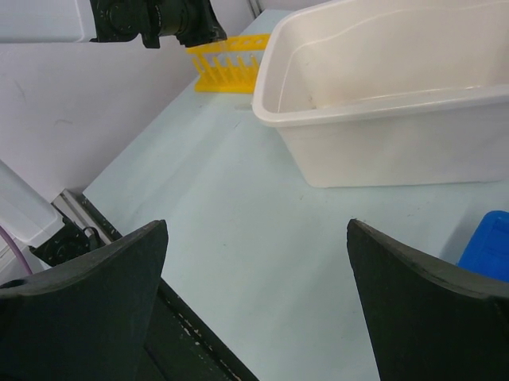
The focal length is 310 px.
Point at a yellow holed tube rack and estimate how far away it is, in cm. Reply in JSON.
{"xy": [228, 75], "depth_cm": 72.9}
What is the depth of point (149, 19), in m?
0.44
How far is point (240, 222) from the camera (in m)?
0.51
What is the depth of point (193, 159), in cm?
63.7
